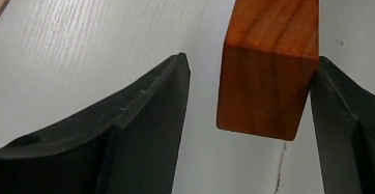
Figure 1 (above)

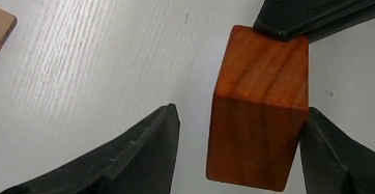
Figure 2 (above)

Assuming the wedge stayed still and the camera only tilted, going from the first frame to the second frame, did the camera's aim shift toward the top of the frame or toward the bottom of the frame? toward the top of the frame
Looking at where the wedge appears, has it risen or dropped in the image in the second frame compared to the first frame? dropped
